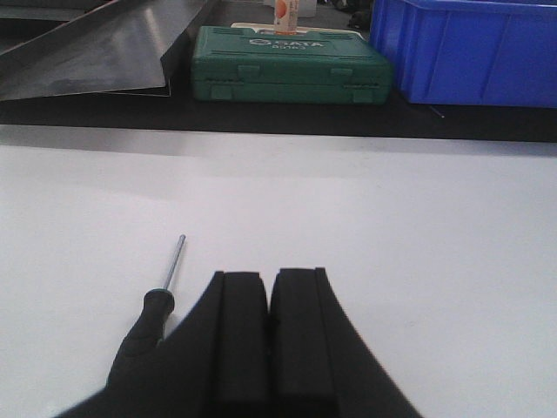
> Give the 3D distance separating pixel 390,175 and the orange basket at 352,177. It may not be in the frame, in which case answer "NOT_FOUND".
NOT_FOUND
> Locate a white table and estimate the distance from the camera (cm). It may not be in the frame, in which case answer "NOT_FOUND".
392,226, 50.6 centimetres
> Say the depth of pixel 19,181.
Approx. 54.8 centimetres.
